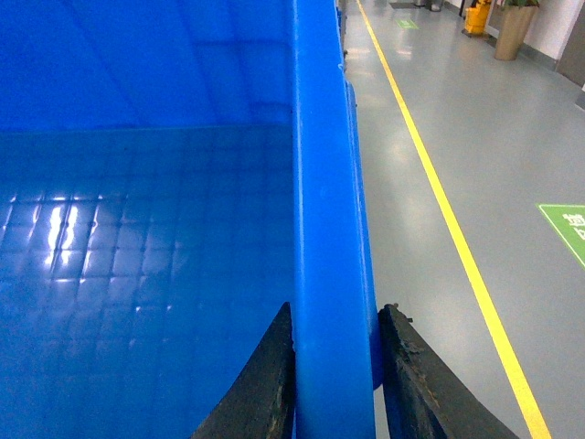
* **viewer distance to the surface at 457,307:** 54 in
* **the surface at 140,46 camera range:** 9 in
* **Euclidean distance the surface at 276,246 to the surface at 109,317:** 5 in
